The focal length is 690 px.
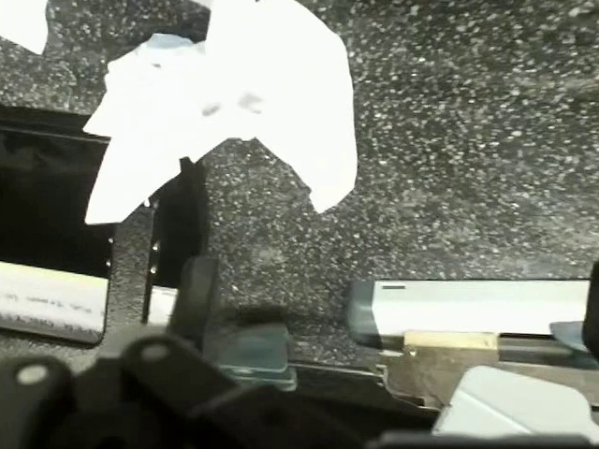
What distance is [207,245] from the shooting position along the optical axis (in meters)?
0.47

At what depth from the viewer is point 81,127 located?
1.259 ft

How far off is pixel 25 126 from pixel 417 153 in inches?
8.72

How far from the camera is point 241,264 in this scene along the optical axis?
0.48 metres

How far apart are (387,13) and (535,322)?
9.28 inches

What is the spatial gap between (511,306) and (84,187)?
27.4 centimetres

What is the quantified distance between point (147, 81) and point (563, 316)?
289 millimetres

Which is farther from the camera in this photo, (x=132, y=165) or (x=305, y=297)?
(x=305, y=297)

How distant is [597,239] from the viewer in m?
0.40

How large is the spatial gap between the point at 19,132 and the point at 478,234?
10.84 inches

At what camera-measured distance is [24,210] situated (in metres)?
0.41

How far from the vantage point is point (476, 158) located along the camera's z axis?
36.5 centimetres

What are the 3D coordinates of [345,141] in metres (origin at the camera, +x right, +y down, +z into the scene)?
(0.023, -0.041, 0.337)

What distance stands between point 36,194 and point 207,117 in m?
0.13

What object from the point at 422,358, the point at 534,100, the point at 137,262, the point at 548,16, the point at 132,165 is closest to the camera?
the point at 548,16

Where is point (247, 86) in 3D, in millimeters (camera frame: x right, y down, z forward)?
(-26, -68, 334)

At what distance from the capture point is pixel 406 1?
296 millimetres

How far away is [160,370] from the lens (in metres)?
0.11

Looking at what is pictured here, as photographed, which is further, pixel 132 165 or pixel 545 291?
pixel 545 291

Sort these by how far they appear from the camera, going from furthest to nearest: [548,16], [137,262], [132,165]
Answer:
[137,262] > [132,165] > [548,16]

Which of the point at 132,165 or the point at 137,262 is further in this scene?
the point at 137,262

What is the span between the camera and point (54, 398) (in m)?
0.10

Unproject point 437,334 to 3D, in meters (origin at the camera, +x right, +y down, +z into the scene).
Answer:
(0.092, 0.073, 0.466)
